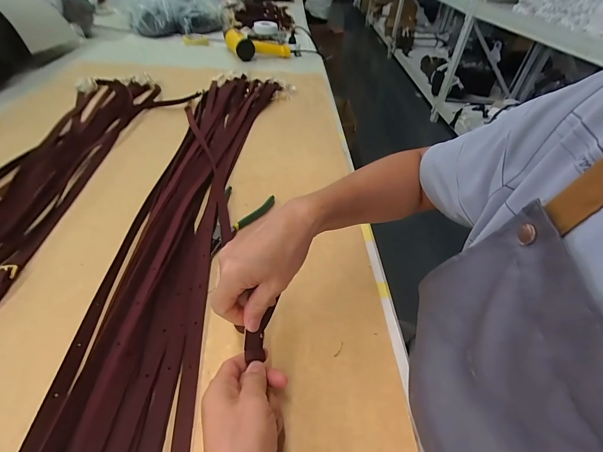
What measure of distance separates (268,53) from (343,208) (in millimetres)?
1017

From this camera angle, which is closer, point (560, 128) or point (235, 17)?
point (560, 128)

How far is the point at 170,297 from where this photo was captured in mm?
376

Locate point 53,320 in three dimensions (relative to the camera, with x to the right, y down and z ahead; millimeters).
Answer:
(-286, 109, 358)

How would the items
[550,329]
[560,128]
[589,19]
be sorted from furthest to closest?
[589,19] > [560,128] > [550,329]

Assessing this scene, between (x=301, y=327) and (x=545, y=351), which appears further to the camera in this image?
(x=301, y=327)

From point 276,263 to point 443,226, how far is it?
1.246 feet

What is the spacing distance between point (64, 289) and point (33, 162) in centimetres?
34.7

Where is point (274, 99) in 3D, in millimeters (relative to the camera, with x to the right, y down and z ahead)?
(-76, -353, 865)

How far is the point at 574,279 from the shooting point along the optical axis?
17.0 cm

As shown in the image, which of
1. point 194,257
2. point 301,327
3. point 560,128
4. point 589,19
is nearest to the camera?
point 560,128

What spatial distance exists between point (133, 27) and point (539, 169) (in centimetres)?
158.7

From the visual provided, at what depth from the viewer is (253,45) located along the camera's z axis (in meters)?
1.097

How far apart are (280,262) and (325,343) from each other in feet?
0.455

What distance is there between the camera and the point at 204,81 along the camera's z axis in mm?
949

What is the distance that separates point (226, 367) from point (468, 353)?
0.677ft

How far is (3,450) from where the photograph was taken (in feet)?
0.870

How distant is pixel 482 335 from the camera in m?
0.224

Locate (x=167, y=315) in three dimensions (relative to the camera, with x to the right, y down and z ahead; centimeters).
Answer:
(-15.5, 10.3, 35.9)

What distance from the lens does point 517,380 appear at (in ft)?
0.626

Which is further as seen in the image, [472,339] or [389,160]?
[389,160]

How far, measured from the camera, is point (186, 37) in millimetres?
1298

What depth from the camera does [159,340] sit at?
1.104 feet
